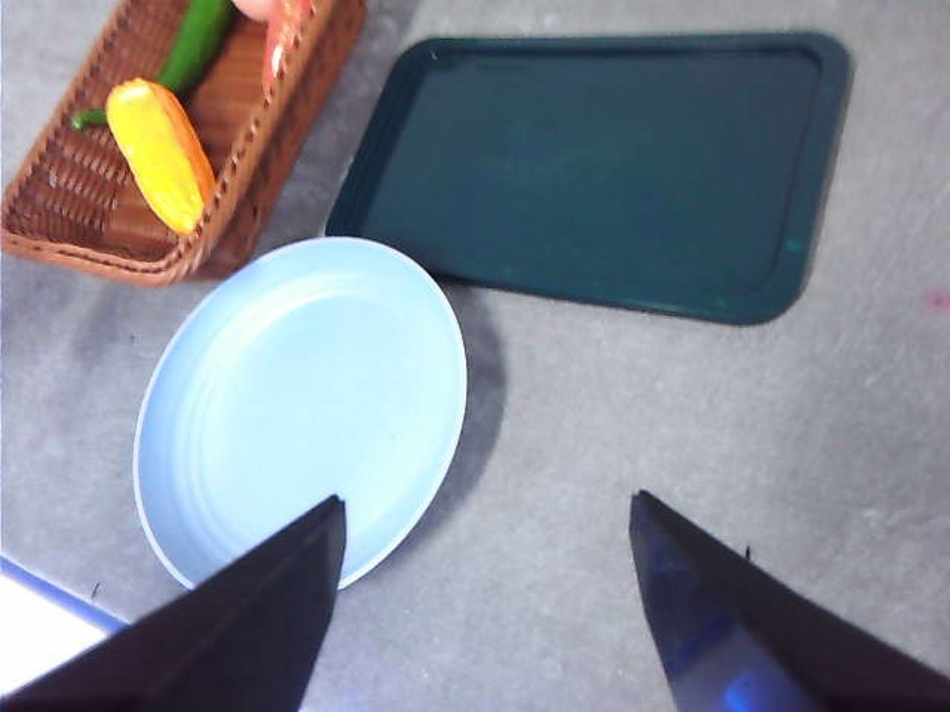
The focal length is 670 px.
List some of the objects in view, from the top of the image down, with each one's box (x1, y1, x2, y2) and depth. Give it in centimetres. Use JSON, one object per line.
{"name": "brown wicker basket", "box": [1, 0, 365, 286], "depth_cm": 45.8}
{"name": "green chili pepper", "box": [71, 0, 233, 131], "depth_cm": 48.5}
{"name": "dark green tray", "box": [328, 34, 849, 323], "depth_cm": 33.9}
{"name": "yellow corn", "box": [105, 79, 215, 233], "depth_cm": 41.8}
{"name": "light blue plate", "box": [134, 237, 466, 587], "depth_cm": 38.1}

